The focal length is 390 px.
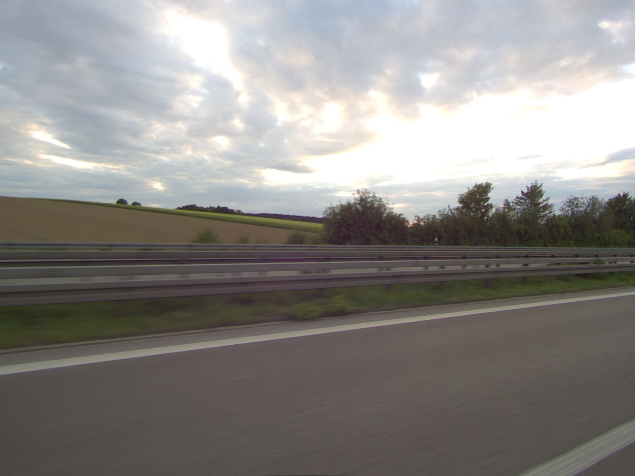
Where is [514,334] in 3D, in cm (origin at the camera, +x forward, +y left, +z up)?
(614, -307, -145)

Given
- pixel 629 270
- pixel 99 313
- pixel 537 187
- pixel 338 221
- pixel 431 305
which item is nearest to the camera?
pixel 99 313

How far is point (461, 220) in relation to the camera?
40.9 metres

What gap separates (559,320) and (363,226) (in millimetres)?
26441

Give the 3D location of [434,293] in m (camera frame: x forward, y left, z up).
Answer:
(9.66, -2.87, -1.31)

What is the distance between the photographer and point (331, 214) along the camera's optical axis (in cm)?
3449

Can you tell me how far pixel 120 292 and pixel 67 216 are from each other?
7991 centimetres

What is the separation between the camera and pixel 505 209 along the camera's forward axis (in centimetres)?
4454

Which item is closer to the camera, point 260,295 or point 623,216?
point 260,295

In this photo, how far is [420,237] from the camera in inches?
1493

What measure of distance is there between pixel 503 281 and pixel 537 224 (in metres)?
41.9

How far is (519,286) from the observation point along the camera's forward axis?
1178 centimetres

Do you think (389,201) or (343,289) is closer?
(343,289)

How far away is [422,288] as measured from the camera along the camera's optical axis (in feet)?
32.5

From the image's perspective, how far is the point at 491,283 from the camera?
12.2 meters

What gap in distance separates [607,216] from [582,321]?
65018 mm

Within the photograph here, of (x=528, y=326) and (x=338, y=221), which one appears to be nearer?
(x=528, y=326)

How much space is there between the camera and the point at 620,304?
9569 millimetres

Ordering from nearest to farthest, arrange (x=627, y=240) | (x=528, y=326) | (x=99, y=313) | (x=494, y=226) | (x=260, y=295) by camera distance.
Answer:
1. (x=99, y=313)
2. (x=528, y=326)
3. (x=260, y=295)
4. (x=494, y=226)
5. (x=627, y=240)

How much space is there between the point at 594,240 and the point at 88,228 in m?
74.0

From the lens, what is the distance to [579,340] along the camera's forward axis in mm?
5999

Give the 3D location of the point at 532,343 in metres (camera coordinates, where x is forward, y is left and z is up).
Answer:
(5.73, -3.12, -1.47)

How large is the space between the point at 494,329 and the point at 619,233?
6869 cm
